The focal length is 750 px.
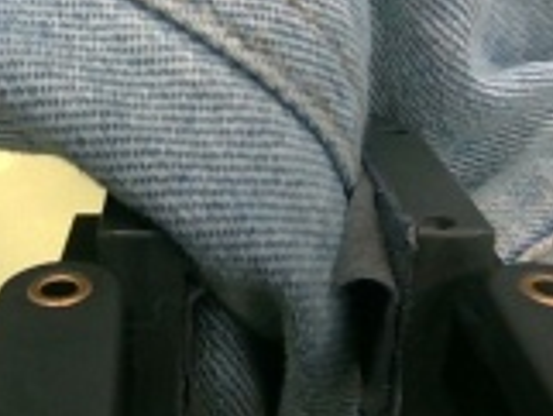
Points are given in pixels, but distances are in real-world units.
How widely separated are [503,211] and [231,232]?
0.050 metres

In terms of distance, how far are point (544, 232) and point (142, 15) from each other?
0.067 metres

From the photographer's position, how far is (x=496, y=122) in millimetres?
118

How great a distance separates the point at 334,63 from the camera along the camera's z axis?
89 mm

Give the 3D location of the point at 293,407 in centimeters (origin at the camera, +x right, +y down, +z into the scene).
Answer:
(0.2, 2.5, 9.4)

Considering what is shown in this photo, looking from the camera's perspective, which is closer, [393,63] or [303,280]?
[303,280]

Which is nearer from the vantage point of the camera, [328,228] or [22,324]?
[22,324]

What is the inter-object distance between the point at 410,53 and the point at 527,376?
0.197 feet

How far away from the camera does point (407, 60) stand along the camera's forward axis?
116mm

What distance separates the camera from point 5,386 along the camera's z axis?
0.061 meters

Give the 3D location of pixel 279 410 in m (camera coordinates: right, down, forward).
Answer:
(0.000, 0.025, 0.094)

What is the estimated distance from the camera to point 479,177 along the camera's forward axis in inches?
4.74

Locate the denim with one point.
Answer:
(259, 15)

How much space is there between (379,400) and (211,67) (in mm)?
45

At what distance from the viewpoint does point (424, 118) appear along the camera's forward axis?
0.120 metres

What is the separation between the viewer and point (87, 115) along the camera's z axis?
3.00 inches

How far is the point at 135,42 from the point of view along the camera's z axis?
0.253ft

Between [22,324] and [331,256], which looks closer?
[22,324]
